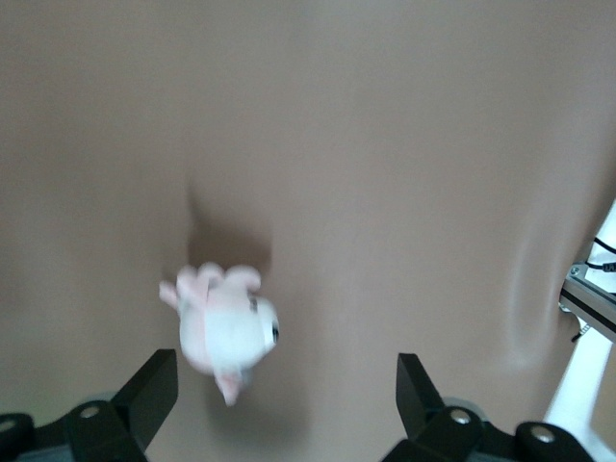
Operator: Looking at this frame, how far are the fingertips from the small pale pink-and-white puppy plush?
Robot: about 26.4 cm
